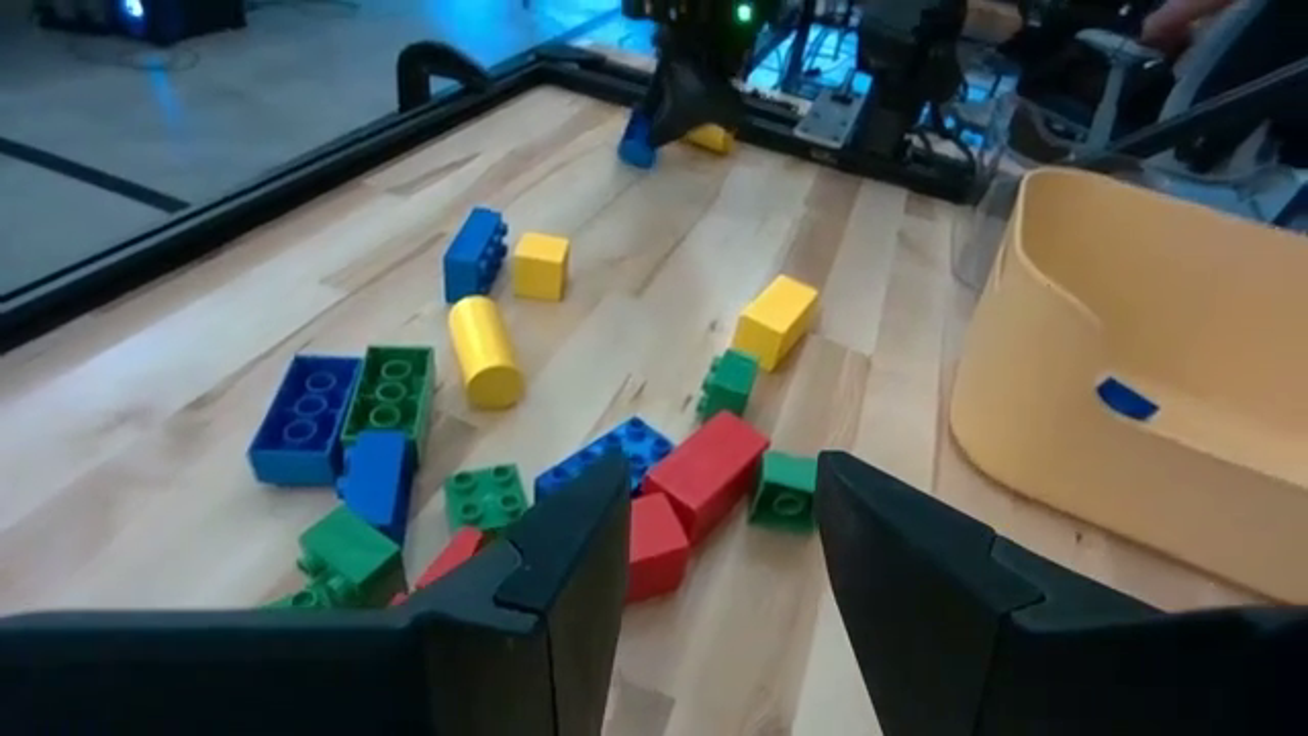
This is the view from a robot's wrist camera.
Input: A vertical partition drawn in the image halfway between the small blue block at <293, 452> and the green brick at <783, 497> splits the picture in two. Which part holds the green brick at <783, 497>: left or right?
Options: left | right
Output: right
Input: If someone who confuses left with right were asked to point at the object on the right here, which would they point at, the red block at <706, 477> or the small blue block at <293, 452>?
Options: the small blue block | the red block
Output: the small blue block
